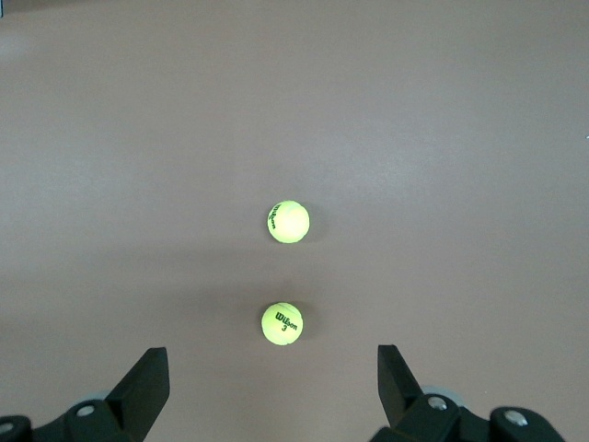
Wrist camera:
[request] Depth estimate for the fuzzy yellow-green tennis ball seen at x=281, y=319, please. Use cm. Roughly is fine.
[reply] Estimated at 57 cm.
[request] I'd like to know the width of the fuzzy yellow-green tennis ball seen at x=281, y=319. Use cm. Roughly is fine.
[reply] I'd say 7 cm.
